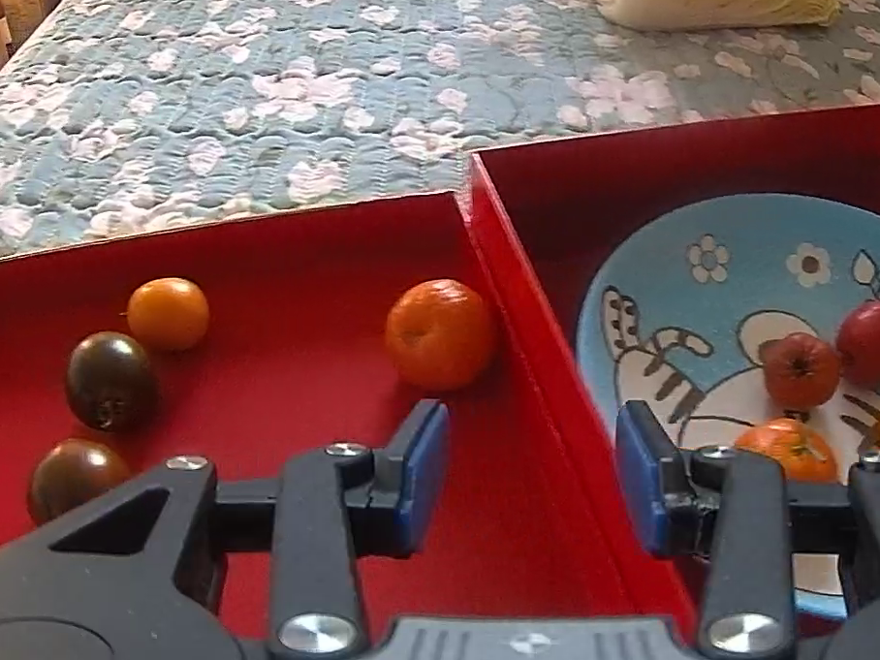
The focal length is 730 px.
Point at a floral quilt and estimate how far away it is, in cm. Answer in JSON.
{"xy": [191, 84], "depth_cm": 42.3}
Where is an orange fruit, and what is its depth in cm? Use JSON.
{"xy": [438, 333], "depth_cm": 25.1}
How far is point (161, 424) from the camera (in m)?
0.240
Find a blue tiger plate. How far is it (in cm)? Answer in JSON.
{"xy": [724, 276], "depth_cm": 31.2}
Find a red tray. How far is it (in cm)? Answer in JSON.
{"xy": [557, 206], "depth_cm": 30.2}
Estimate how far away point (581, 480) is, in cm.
20.6
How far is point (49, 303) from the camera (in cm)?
26.5
